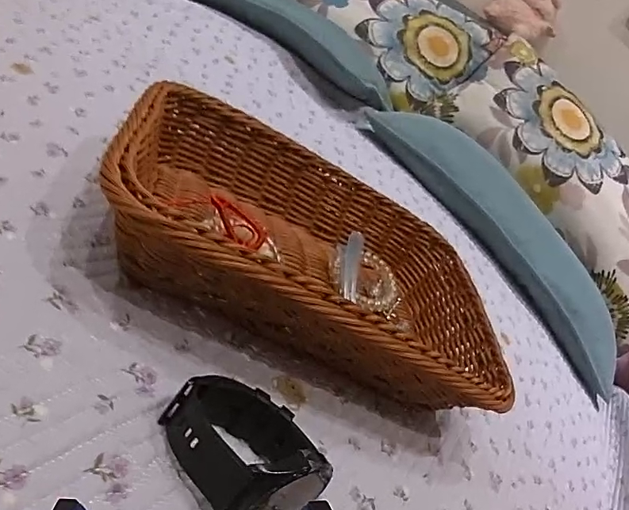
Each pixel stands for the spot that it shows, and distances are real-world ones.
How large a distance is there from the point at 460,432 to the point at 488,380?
0.055 meters

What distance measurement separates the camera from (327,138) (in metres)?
0.718

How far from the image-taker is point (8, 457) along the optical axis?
126 mm

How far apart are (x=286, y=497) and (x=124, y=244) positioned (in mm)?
144

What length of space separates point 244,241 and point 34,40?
33.6 cm

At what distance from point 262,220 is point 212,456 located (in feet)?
0.722

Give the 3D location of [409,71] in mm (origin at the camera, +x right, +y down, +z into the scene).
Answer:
(222, -409, 1017)

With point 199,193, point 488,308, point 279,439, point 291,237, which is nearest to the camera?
point 279,439

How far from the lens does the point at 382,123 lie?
0.830m

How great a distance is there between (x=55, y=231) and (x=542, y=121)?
100.3 centimetres

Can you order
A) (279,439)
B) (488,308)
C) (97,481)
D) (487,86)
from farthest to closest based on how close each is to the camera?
1. (487,86)
2. (488,308)
3. (279,439)
4. (97,481)

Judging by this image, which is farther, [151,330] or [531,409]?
[531,409]

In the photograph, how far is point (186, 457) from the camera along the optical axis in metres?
0.168

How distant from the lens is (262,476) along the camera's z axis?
158 mm

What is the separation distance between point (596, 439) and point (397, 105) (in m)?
0.735

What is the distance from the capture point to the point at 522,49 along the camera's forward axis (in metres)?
1.018

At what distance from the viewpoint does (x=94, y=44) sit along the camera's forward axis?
1.573ft

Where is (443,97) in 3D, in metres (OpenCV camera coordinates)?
(0.296, -0.360, 1.032)

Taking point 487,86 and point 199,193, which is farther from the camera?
point 487,86

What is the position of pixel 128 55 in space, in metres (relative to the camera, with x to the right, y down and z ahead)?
(-0.193, -0.241, 0.507)

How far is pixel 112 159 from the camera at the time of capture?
0.210 m

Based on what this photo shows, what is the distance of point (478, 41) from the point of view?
104.0 cm
